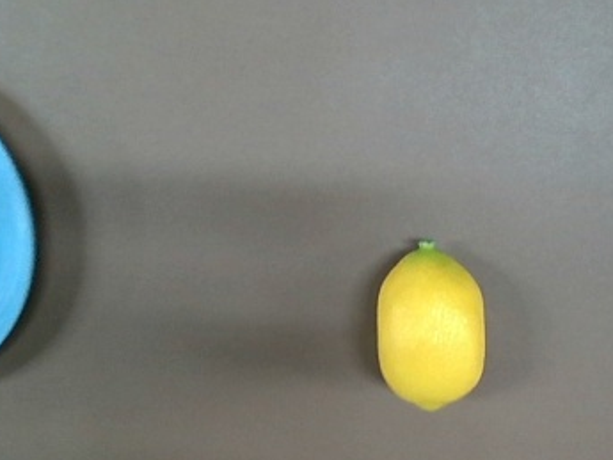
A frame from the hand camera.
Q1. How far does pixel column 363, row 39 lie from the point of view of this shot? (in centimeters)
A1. 38.7

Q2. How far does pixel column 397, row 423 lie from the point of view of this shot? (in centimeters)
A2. 41.3

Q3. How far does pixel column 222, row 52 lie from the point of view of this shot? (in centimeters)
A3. 40.2

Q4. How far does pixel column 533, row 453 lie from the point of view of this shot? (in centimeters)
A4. 40.0

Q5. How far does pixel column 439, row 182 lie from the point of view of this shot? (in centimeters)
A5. 39.0

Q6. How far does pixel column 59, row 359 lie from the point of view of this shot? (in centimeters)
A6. 44.6

